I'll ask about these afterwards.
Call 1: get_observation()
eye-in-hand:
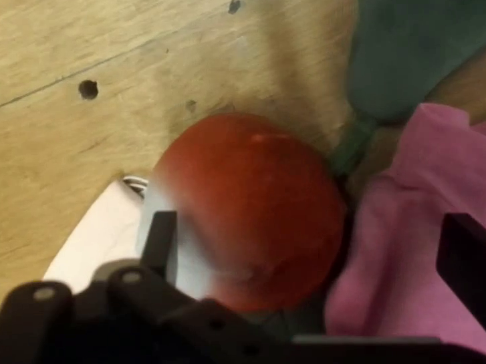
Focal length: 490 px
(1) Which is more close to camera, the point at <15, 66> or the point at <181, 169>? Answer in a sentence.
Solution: The point at <181, 169> is the nearer one.
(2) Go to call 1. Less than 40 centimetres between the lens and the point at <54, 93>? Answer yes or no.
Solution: yes
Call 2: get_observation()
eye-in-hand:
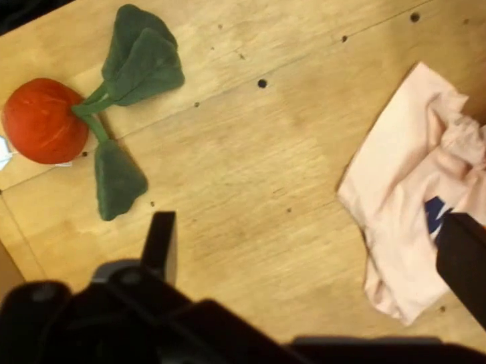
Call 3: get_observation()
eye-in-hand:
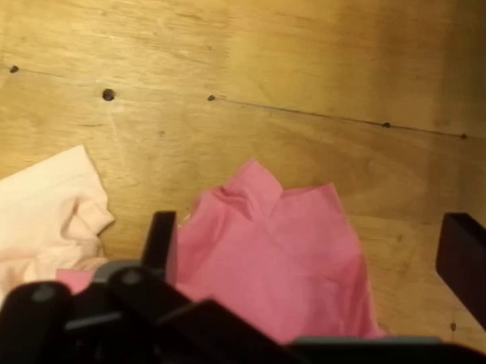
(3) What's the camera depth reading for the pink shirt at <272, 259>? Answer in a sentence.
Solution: Its depth is about 33.6 centimetres.
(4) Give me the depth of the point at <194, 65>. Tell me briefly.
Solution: 37.4 centimetres.
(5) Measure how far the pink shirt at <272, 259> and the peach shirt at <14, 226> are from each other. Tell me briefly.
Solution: 17.9 centimetres
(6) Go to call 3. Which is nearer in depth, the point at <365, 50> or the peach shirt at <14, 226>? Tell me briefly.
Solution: The peach shirt at <14, 226>, it seems.
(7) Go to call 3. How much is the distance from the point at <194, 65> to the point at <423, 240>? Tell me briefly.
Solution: approx 22.7 centimetres
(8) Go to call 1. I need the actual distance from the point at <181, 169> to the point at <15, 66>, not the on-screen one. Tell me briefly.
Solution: Somewhere around 10.9 centimetres.
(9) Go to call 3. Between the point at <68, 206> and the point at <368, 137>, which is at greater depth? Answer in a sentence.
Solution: My answer is the point at <368, 137>.
